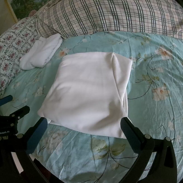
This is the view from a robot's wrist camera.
Query: Check whether pixel <21, 84> lies at a greater depth than the teal floral bedspread at <155, 73>. Answer in JSON.
Result: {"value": true}
Query: What depth would a depth sensor at the camera report for the white garment at <87, 95>, in cm? Answer in JSON.
Result: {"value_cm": 21.2}
Query: How far off is pixel <38, 128> from whoever took this picture, in cm? Answer in JSON.
Result: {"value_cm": 7.7}
